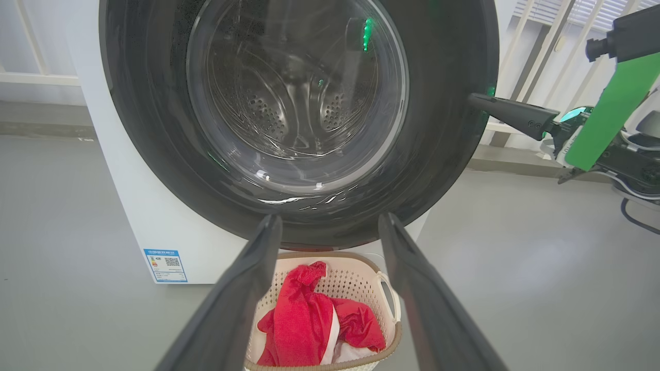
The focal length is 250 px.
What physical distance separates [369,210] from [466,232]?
696 millimetres

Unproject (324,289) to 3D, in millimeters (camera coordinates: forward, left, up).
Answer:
(624, 20, -227)

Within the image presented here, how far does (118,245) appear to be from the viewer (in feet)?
2.281

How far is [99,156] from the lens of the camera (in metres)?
1.051

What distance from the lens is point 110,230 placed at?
73.7 centimetres

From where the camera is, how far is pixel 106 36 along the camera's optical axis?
29.3 cm

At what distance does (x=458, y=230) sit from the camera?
988 mm

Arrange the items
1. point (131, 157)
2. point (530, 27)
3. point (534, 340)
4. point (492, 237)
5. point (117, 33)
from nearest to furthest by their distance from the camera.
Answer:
point (117, 33)
point (131, 157)
point (534, 340)
point (492, 237)
point (530, 27)

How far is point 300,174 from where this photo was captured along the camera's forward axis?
0.483 meters

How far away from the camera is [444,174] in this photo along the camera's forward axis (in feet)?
1.307

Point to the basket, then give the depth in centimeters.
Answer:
(356, 278), 60.0 centimeters

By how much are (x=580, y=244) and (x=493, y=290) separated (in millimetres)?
614

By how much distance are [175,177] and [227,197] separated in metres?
0.086

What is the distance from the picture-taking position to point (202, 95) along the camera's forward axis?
1.292 ft

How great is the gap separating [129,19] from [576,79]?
2.118m

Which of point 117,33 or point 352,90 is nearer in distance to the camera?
point 117,33

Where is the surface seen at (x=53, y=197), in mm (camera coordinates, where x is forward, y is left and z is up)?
(814, 958, 4)
